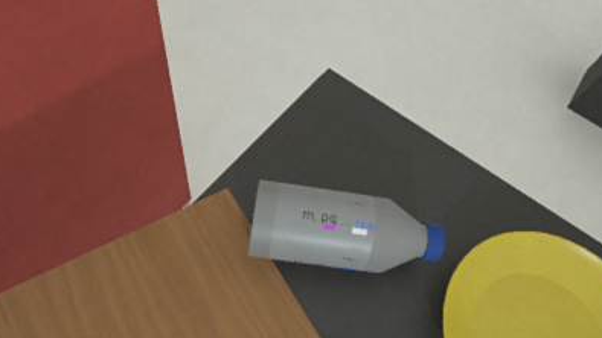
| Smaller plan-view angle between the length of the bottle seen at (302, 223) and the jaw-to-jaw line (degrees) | 5 deg |
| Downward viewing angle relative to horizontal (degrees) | 58 deg |
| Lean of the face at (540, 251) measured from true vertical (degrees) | 57 deg |
